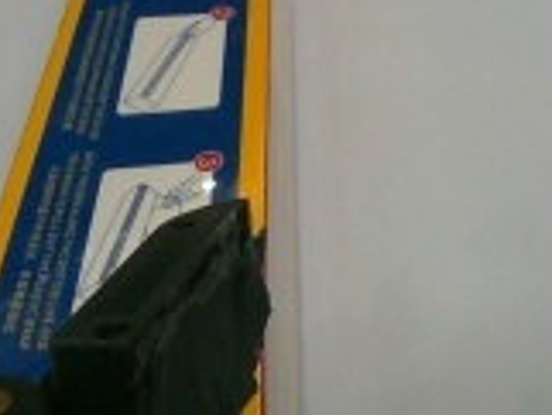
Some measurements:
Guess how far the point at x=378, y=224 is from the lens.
around 8.4 inches
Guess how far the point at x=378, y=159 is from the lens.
around 9.1 inches
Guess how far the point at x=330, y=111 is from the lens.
around 9.8 inches
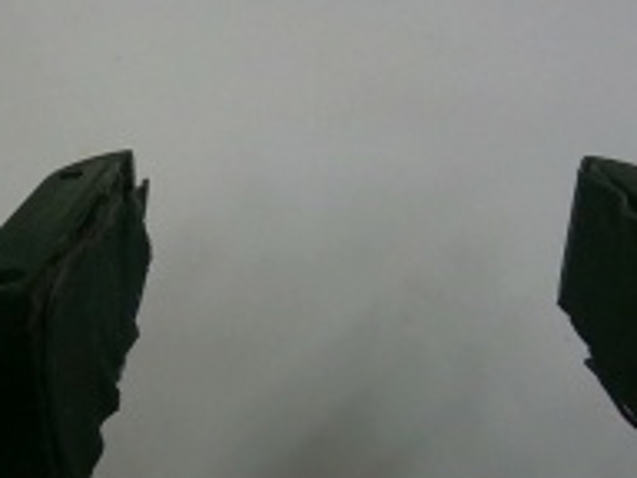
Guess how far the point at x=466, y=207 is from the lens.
around 7.0 inches
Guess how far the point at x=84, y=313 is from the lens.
around 3.1 inches
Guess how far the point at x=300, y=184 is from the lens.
around 7.0 inches
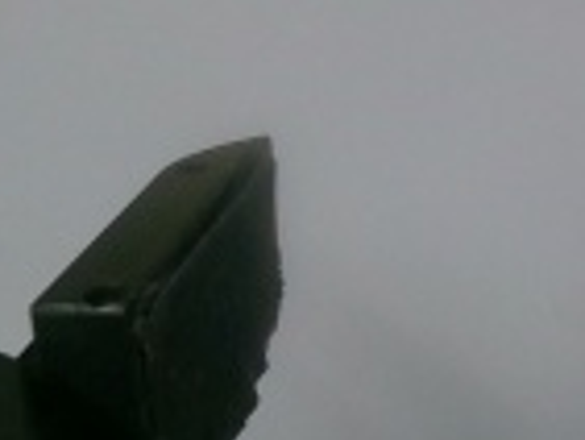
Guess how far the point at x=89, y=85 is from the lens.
around 10.8 inches
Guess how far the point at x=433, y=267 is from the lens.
around 8.2 inches
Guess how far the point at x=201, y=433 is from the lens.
around 3.3 inches
